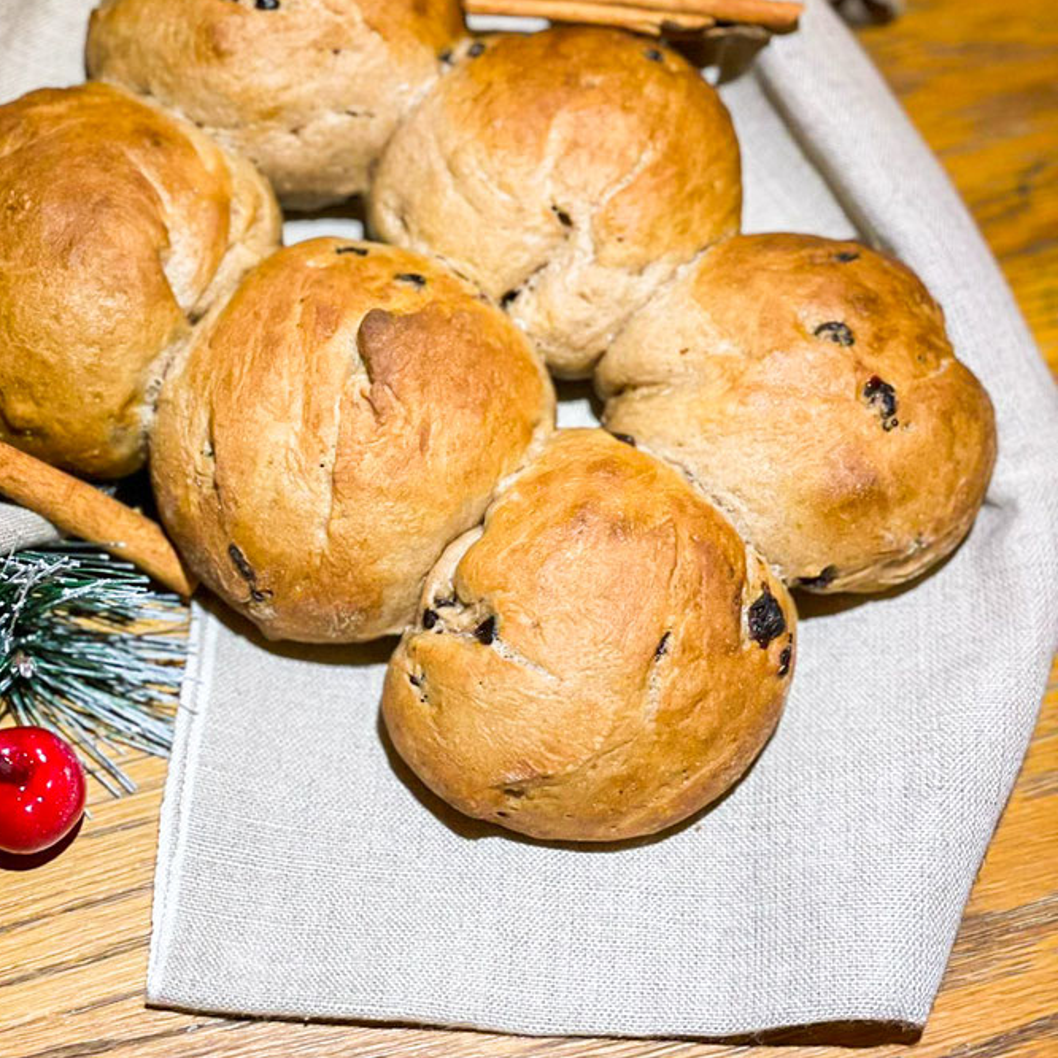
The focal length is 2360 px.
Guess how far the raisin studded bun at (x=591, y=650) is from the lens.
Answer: ~464 mm.
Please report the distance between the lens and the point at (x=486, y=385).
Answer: ~487 mm.
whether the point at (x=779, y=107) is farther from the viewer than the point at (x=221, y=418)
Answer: Yes.
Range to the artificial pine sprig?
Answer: ~499 mm.
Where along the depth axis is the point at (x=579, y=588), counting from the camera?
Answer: ~467 mm.
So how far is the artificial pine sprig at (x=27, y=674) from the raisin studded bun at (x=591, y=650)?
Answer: ~122 mm.
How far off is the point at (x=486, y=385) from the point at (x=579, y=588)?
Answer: ~48 mm.
